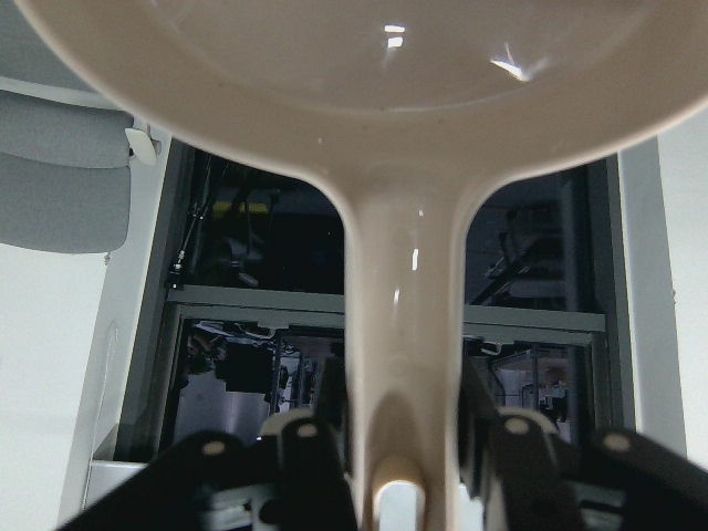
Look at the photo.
### Depth to the spot at pixel column 615, row 94, please. Round it. Say it as you would aloud.
Fifteen centimetres

### Would the spot at pixel column 653, row 91 be more than 7.5 centimetres from the camera in this shot? Answer yes or no.
Yes

### hey which is further back, the spot at pixel column 106, row 64 or the spot at pixel column 273, row 479
The spot at pixel column 106, row 64

### The spot at pixel column 519, row 139 is how far from the camera? Round it. Say it as you would aloud.
Fifteen centimetres

### Give the 3D distance separating the spot at pixel column 285, row 469 and the spot at pixel column 40, row 127. Round it. Say it as you would aloud.
One hundred fifty-seven centimetres

### Give me the range from the camera to the spot at pixel column 40, row 127. Round it. Say it as you would aloud.
One hundred thirty-six centimetres

